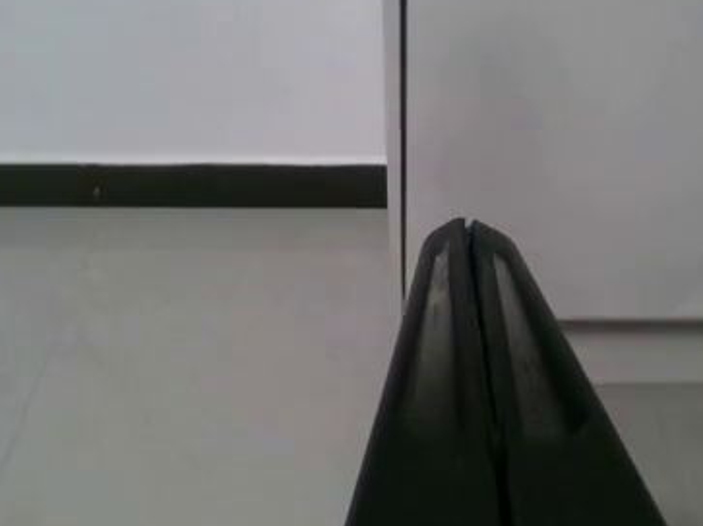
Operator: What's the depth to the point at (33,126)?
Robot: The camera is 0.642 m from the point at (33,126).
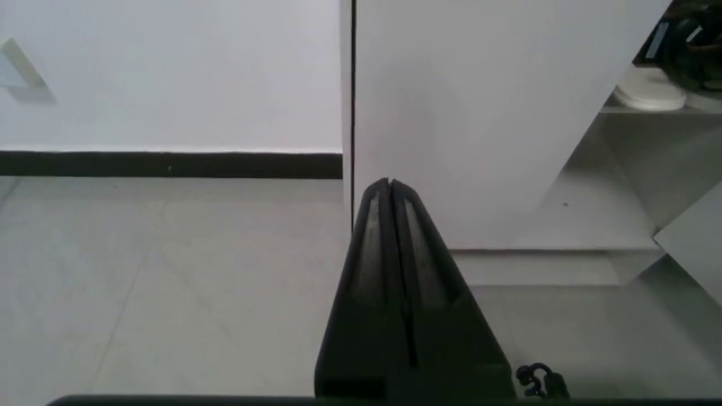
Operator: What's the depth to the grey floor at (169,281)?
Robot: The camera is 0.562 m from the grey floor at (169,281).
